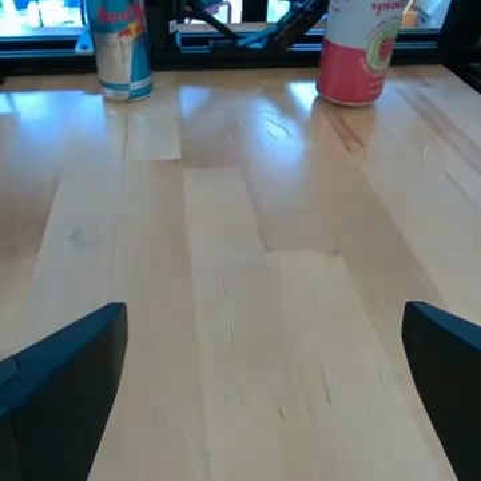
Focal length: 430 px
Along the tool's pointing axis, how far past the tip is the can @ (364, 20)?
That'd be 0.314 metres.

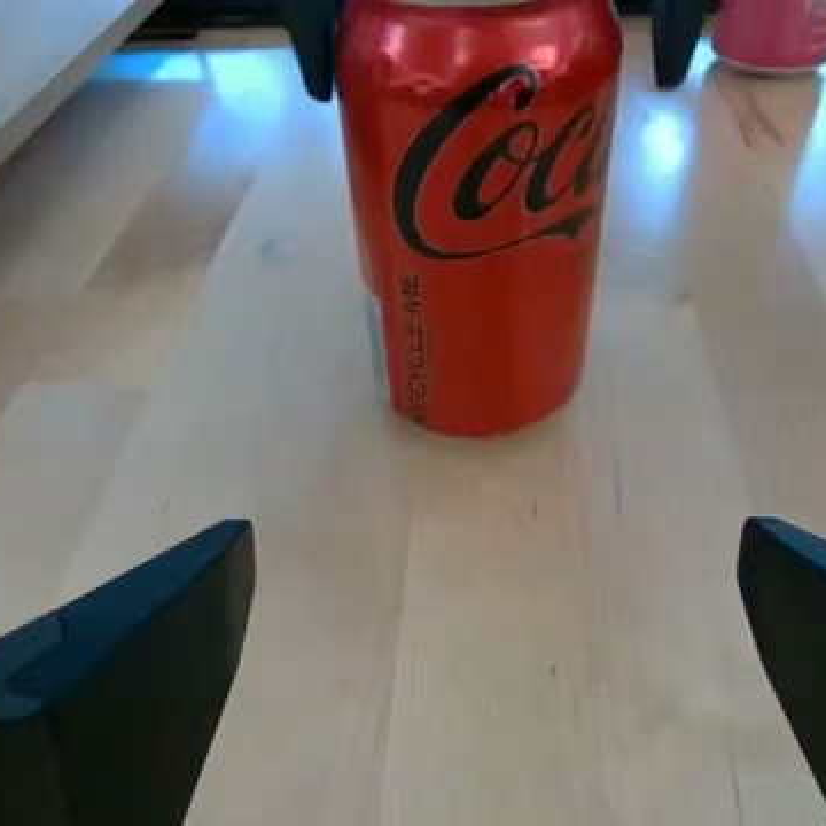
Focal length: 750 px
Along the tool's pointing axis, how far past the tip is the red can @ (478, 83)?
That'd be 0.069 metres.

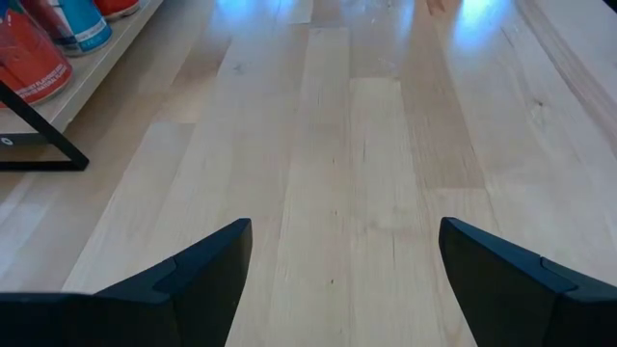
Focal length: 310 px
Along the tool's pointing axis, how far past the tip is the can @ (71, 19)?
That'd be 0.202 metres.

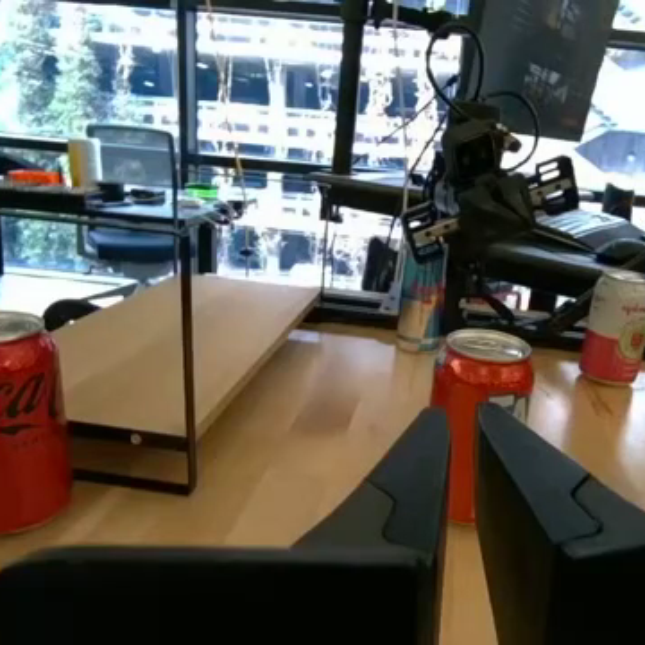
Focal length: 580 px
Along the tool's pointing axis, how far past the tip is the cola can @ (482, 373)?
That'd be 0.226 metres.

